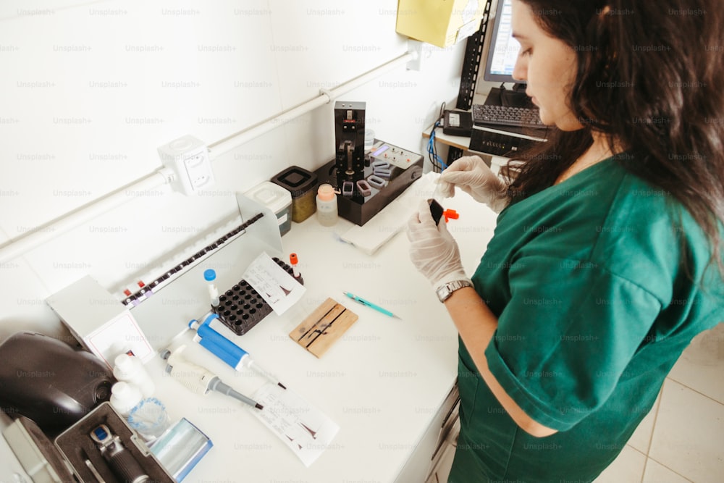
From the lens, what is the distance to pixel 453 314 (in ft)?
2.69

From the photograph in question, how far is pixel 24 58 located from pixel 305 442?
32.7 inches

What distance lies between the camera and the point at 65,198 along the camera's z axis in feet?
2.57

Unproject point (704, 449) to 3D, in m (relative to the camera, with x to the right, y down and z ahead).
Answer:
(1.35, 0.82, 1.56)

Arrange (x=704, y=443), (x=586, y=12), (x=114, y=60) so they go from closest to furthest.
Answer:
(x=586, y=12) < (x=114, y=60) < (x=704, y=443)

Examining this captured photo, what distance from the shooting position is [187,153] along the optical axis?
90 centimetres

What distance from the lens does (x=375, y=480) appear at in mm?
744

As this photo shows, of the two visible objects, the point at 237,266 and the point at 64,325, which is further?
the point at 237,266

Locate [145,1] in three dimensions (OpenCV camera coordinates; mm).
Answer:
(-409, -455, 753)

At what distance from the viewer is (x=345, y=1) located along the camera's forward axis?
1.17 metres

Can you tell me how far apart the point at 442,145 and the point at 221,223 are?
1.43m

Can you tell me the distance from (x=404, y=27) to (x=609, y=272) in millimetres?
1217

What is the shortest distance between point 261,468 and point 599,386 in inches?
23.9

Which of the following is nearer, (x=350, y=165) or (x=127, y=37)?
(x=127, y=37)

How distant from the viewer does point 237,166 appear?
1.10 meters

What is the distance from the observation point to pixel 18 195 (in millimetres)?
718

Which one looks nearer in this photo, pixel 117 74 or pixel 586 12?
pixel 586 12

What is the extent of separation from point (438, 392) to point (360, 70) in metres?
1.06

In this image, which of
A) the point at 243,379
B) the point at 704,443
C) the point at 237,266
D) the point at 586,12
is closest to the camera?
the point at 586,12

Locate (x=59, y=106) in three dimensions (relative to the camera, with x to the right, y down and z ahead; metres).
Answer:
(-0.54, -0.24, 0.71)

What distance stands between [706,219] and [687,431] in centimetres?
160

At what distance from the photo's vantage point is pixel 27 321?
812 millimetres

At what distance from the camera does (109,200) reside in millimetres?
825
